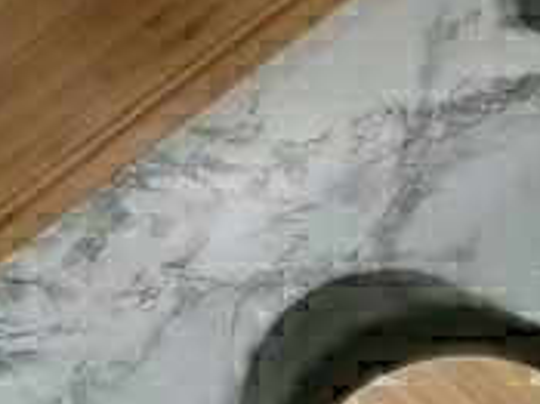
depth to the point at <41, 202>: 50cm
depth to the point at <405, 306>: 44cm
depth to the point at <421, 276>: 52cm
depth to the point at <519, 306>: 53cm
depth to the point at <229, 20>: 50cm
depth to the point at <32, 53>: 49cm
